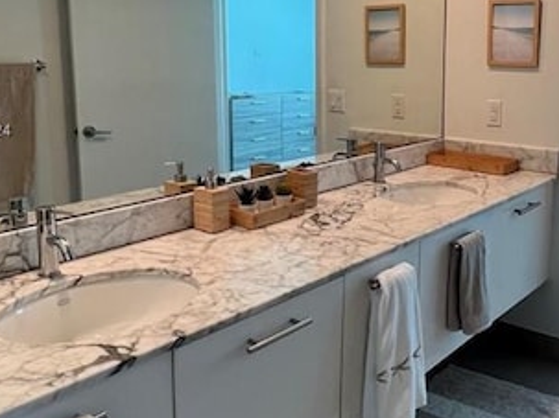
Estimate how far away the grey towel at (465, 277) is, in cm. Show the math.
Edge pixels: (470, 232), (470, 336)
True size ≈ 35.5 cm
Apparent size = 336 - 232 = 104 px
Focal length ≈ 630 px
Distance from the camera = focal length * true size / apparent size = 630 * 35.5 / 104 = 215.0 cm
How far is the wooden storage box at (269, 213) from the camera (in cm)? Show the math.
Edge pixels: (232, 220), (307, 205)
True size ≈ 24.4 cm
Apparent size = sqrt((307 - 232)^2 + (220 - 205)^2) = 76 px
Distance from the camera = focal length * true size / apparent size = 630 * 24.4 / 76 = 202.3 cm
